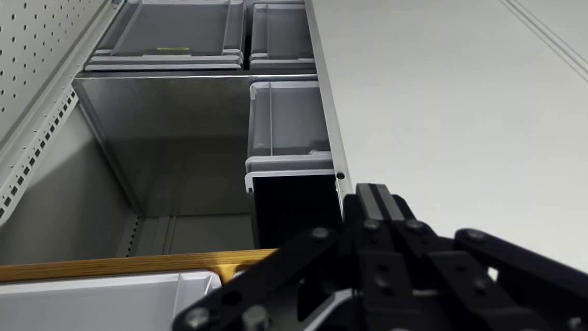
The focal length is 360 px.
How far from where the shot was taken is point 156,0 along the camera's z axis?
123.3 centimetres

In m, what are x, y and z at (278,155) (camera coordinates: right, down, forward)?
(-0.032, -0.022, 0.735)

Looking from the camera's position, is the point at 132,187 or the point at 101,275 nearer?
the point at 101,275

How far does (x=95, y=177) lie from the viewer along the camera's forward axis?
1044mm

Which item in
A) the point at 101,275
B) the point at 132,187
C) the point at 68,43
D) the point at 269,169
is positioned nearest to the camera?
the point at 101,275

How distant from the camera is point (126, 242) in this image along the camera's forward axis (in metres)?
1.24

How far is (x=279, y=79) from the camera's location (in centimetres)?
93.0

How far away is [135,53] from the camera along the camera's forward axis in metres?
1.00

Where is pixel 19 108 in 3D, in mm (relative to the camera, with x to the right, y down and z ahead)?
(-576, -119, 762)

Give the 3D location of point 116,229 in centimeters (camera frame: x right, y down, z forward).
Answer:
(-58.3, 20.9, 118.6)

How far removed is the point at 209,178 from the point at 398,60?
709 millimetres

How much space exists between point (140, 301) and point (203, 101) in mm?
611

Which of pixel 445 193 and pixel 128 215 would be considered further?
pixel 128 215

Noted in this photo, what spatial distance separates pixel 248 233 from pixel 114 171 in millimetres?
500

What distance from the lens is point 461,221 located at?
1.823ft

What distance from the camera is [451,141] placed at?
68.7 cm

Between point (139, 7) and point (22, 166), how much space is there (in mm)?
712

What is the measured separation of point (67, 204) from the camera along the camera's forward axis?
0.90 meters

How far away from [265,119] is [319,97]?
0.16 meters

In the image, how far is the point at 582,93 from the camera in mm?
786

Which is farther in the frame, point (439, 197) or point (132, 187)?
point (132, 187)

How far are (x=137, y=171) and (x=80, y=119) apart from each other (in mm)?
258

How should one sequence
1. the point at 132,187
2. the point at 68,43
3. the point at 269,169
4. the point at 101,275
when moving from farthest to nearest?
the point at 132,187 > the point at 68,43 > the point at 269,169 > the point at 101,275
